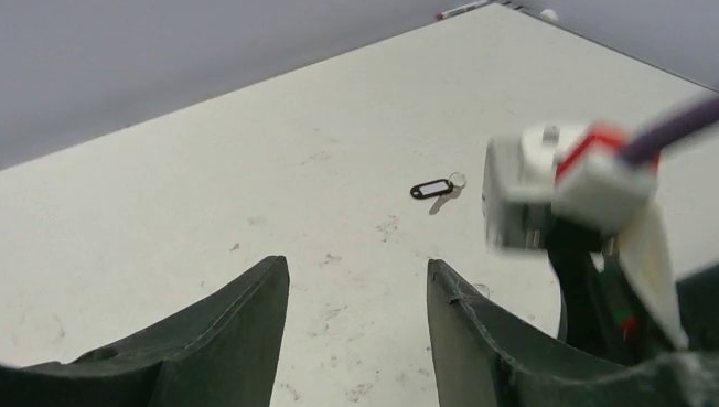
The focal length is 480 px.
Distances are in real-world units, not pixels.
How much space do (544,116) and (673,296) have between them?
503 mm

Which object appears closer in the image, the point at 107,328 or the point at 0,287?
the point at 107,328

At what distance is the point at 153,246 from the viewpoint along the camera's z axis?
0.48 metres

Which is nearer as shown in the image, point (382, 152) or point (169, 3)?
point (382, 152)

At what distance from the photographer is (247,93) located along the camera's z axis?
2.263 feet

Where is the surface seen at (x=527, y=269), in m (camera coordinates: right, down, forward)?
(0.156, 0.061, 0.435)

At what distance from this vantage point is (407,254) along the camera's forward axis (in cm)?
45.4

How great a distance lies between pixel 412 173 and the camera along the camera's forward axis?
0.54m

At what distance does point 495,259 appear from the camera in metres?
0.45

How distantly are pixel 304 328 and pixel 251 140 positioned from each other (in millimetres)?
288

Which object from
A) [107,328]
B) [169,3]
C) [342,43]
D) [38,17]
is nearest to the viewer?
[107,328]

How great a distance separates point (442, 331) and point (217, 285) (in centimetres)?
36.1

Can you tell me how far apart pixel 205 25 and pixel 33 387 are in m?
0.70

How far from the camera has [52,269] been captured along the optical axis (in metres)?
0.46

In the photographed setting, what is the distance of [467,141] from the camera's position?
1.908 feet

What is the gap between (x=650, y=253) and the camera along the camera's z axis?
15.1cm

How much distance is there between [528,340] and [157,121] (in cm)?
65.1

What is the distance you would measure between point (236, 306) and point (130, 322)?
0.37 meters

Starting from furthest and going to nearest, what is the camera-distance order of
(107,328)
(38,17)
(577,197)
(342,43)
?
1. (342,43)
2. (38,17)
3. (107,328)
4. (577,197)

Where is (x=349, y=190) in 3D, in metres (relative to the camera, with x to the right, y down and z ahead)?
(-0.011, -0.014, 0.525)

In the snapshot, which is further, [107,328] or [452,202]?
[452,202]

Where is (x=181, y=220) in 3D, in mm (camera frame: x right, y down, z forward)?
(-186, 17, 503)

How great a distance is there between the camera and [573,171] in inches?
5.63
